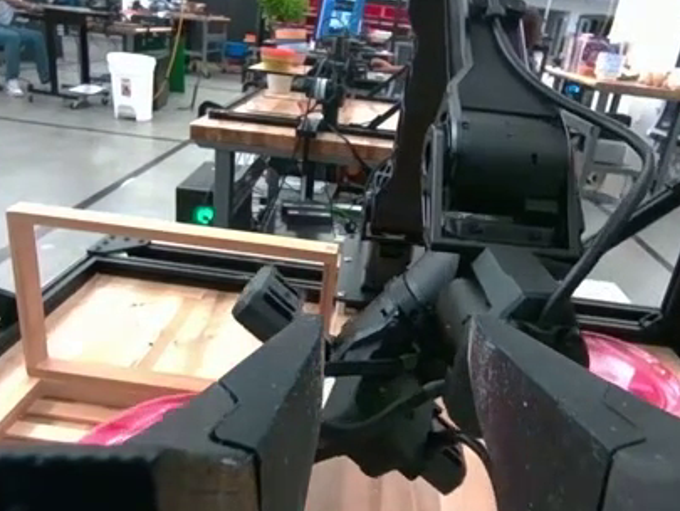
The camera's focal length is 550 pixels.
What depth would a depth sensor at the camera report for pixel (190, 158)?
[a] 428.5 cm
[b] 677.6 cm
a

Report the depth value at pixel (585, 495).
[a] 13.2 cm
[b] 6.4 cm
b

closer one? pixel (298, 115) / pixel (549, 437)
[a] pixel (298, 115)
[b] pixel (549, 437)
b

Which is more close to camera, pixel (37, 29) or pixel (447, 283)?
[a] pixel (447, 283)
[b] pixel (37, 29)
a

Depth reading at pixel (507, 264)?
[a] 25.7 cm
[b] 47.6 cm
a

Using depth, how far is pixel (549, 437) from pixel (447, 283)?
[a] 11.0 cm
[b] 41.9 cm
[c] 81.8 cm
[d] 21.5 cm
d

Give the 3D distance separating pixel (298, 115) and pixel (37, 29).
[a] 722.2 cm
[b] 1104.6 cm
[c] 472.2 cm
[d] 308.8 cm
c

